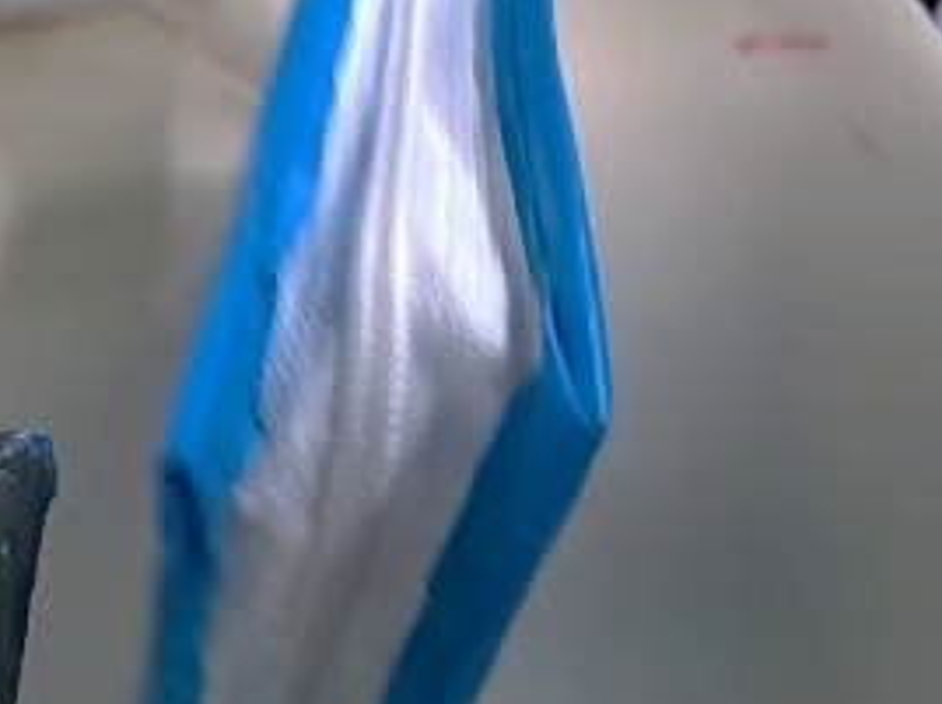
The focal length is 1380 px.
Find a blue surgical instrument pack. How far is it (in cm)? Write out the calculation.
Location: (390, 366)
Edges: (189, 357), (592, 460)
Size in pixels = sqrt((592 - 189)^2 + (460 - 357)^2) = 416 px
True size ≈ 3.4 cm
Distance = focal length * true size / size in pixels = 1380 * 3.4 / 416 = 11.3 cm
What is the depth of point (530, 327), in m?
0.118
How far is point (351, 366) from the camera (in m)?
0.116
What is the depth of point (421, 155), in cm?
13.3
